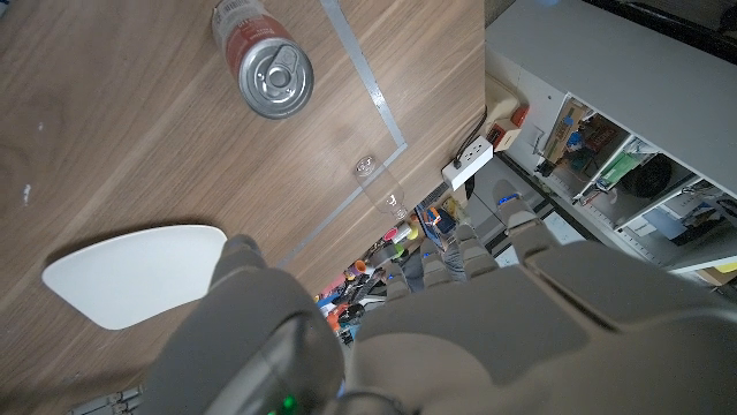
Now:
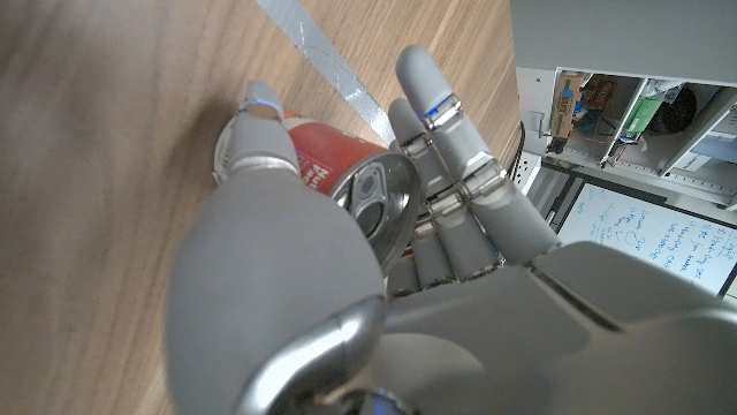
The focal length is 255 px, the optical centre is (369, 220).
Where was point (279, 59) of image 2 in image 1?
out of view
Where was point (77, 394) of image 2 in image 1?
[100, 72]
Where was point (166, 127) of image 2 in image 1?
out of view
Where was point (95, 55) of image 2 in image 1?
out of view
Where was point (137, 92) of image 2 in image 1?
out of view
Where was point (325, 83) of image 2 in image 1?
out of view
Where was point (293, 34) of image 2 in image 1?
out of view
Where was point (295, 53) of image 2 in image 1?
out of view
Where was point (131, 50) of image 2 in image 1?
out of view
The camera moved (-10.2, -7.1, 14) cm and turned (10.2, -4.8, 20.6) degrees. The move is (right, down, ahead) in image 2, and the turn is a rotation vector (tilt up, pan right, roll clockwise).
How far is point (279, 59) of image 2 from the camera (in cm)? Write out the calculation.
Same point in image 1: out of view, so can't triangulate
Estimated depth ≈ 13.6 cm
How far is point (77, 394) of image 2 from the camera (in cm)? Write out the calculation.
Same point in image 1: (100, 72)
Lens distortion: small, but non-square pixels can throw off triangulation
Estimated depth ≈ 13.0 cm
